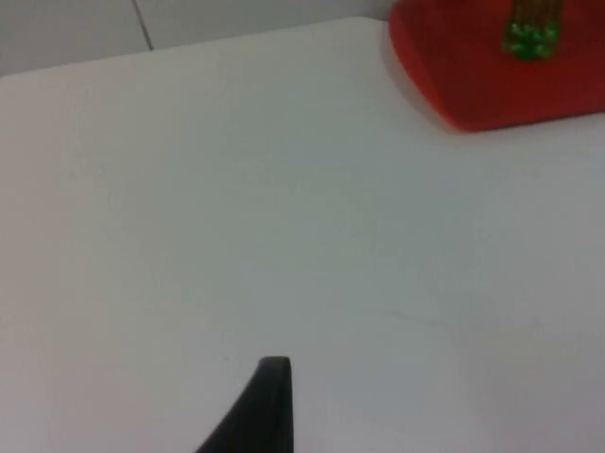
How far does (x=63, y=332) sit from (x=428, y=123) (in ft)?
1.328

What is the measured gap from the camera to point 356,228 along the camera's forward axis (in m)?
0.525

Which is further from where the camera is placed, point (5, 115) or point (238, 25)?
point (238, 25)

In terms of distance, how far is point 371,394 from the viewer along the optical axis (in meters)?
0.422

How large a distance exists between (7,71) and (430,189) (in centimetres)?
53.7

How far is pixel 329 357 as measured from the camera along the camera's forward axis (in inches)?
17.47

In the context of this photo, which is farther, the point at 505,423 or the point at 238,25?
the point at 238,25

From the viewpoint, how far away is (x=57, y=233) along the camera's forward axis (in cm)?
54.7

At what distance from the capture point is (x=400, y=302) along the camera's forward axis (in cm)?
47.1

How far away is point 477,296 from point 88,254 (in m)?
0.342

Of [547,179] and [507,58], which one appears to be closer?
[547,179]

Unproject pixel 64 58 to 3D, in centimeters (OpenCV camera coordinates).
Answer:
(-29.7, -21.9, 72.0)

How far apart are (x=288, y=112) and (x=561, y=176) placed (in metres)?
0.285

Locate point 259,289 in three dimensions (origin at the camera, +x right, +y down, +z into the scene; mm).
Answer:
(-40, 44, 489)

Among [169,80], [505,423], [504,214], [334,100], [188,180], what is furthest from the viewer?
[169,80]

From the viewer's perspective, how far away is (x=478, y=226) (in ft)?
1.696

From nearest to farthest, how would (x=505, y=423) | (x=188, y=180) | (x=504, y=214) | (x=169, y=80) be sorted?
(x=505, y=423) → (x=504, y=214) → (x=188, y=180) → (x=169, y=80)

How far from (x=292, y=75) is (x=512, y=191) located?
29.1 centimetres

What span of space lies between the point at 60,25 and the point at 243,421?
714 millimetres

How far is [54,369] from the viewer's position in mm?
454

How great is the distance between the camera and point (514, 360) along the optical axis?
16.98 inches

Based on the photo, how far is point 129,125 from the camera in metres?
0.644

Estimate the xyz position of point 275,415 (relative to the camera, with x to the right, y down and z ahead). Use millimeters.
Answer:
(-5, 28, 91)
